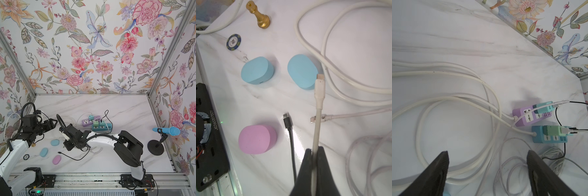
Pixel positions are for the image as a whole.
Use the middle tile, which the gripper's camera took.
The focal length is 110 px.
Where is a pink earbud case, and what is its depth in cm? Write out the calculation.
Pixel: (257, 139)
Endpoints: (238, 140), (277, 138)
Size in the image = √((277 - 238)² + (140 - 138)²) = 39 px
Real size ≈ 6.1 cm
Distance = focal length · real size / size in the image = 110 · 6.1 / 39 = 17.2 cm
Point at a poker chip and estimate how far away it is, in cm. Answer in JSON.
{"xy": [233, 42], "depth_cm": 25.9}
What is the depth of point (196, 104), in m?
0.233
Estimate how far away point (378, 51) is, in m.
0.170
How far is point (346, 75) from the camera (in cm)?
17.4
